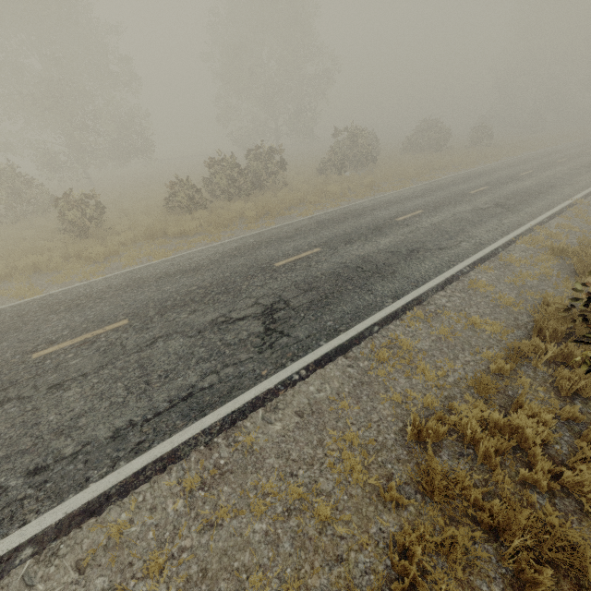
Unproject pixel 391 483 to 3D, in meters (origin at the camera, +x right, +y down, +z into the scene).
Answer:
(1.11, 2.18, 3.43)

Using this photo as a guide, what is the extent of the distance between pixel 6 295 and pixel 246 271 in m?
7.38

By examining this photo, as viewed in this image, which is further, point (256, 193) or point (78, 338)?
point (256, 193)

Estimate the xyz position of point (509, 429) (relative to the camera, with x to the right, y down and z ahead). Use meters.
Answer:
(2.85, 1.79, 3.94)

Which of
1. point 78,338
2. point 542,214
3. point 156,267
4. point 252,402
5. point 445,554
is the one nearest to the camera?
point 445,554

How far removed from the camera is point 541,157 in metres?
22.7

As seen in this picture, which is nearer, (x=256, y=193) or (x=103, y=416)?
(x=103, y=416)

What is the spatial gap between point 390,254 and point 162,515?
7998 mm

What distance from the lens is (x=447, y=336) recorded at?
5.80 metres

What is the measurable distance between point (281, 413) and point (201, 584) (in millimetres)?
2071

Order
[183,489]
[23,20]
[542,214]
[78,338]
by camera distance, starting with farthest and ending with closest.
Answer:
1. [23,20]
2. [542,214]
3. [78,338]
4. [183,489]

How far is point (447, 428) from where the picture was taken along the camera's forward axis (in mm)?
3881

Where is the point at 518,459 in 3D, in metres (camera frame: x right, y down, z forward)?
(2.83, 2.08, 3.75)

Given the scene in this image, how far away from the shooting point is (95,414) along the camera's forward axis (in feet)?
15.0

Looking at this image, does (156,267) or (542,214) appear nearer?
(156,267)

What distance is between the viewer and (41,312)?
7.46 metres

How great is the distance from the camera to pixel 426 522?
10.4 feet

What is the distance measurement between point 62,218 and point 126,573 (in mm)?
14497

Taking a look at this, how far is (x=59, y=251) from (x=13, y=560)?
1132 centimetres

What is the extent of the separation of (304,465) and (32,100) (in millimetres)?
29199

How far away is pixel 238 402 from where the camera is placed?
4.64 m

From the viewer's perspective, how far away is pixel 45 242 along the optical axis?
11977mm
